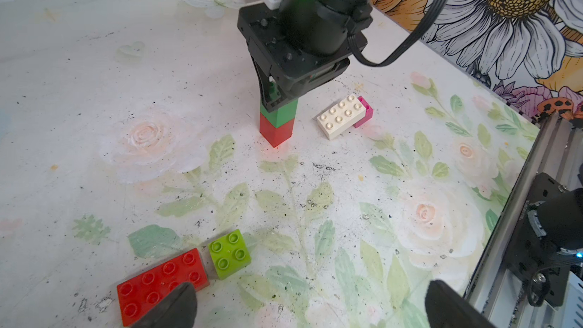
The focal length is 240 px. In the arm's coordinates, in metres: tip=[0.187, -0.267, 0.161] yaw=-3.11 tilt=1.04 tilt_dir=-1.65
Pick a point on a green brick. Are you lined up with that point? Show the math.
Green brick: at (231, 257)
Spot straight below the gripper: (282, 310)
Offset right in the image ~ -0.052 m
Offset up in the image ~ 0.040 m
Image right, in the arm's axes = (cos(yaw), sin(yaw)) = (cos(-3.11), sin(-3.11)) = (-1.000, -0.032)
Image up, in the arm's axes = (-sin(yaw), cos(yaw)) = (0.032, -1.000)
Move = offset right * image right + offset up * image up = -0.052 * (-1.000, -0.032) + 0.040 * (0.032, -1.000) = (0.053, -0.038) m
New position = tip + move = (0.187, -0.267) + (0.053, -0.038) = (0.240, -0.305) m
Length of the move = sqrt(0.053**2 + (-0.038)**2) = 0.065 m
Lined up (within 0.02 m)? 0.065 >= 0.02, so no
